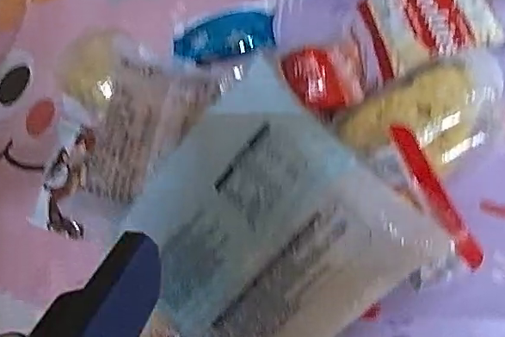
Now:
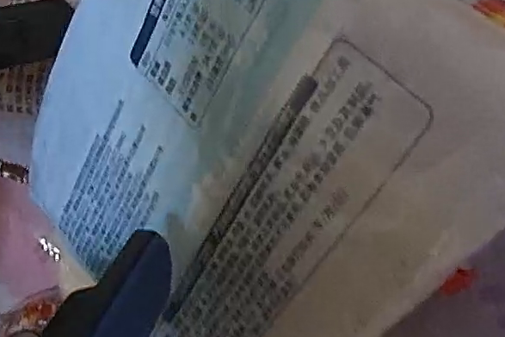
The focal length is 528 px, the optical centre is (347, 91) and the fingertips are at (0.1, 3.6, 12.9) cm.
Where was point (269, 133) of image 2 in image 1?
[294, 234]
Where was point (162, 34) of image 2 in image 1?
[237, 179]
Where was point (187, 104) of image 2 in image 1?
[249, 216]
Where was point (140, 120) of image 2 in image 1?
[216, 219]
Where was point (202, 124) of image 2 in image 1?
[258, 227]
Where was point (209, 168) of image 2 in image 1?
[259, 248]
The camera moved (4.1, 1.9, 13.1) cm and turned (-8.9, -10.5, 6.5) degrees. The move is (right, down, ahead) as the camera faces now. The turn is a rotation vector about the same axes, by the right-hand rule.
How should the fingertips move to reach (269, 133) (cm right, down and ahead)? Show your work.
Match in image 1: (294, 234)
Lens distortion: small
Without the rotation = (294, 234) rotated by (8.9, 10.5, -6.5) degrees = (403, 148)
Parallax in x = 403 - 269 = 134 px
Pixels from centre = 403 - 347 = 56 px
Depth = (focal length · move right - pixels from centre · move ahead) / parallax = (528 · 4.1 - 56 · 13.1) / 134 = (2164.8 - 733.6) / 134 = 1431.2 / 134 = 10.7 cm
Right of the camera = (x - centre x) · depth / focal length = (269 - 347) · 10.7 / 528 = -1.6 cm
Down from the camera = (y - centre y) · depth / focal length = (133 - 91) · 10.7 / 528 = 0.9 cm
Offset = (right, down, depth) - fingertips = (-1.6, 0.9, 10.7) - (0.1, 3.6, 12.9) = (-1.7, -2.7, -2.2) cm
If I closed now, would that point be between the fingertips? no
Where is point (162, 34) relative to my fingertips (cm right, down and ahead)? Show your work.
Match in image 1: (237, 179)
Lens distortion: small
Without the rotation = (237, 179) rotated by (8.9, 10.5, -6.5) degrees = (342, 101)
Parallax in x = 342 - 162 = 180 px
Pixels from centre = 342 - 347 = -5 px
Depth = (focal length · move right - pixels from centre · move ahead) / parallax = (528 · 4.1 - (-5) · 13.1) / 180 = (2164.8 - (-65.5)) / 180 = 2230.3 / 180 = 12.4 cm
Right of the camera ≈ -4.6 cm
Down from the camera ≈ -1.4 cm
Offset = (right, down, depth) - fingertips = (-4.6, -1.4, 12.4) - (0.1, 3.6, 12.9) = (-4.7, -5.0, -0.5) cm
If I closed now, would that point be between the fingertips? no
